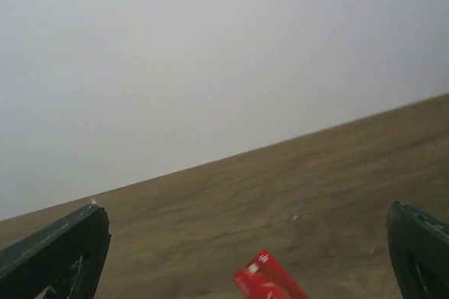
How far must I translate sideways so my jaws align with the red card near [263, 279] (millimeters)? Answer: 21 millimeters right
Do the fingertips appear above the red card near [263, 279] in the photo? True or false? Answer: true
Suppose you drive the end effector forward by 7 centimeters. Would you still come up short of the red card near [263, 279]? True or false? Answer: true
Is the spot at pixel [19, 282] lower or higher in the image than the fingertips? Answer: lower
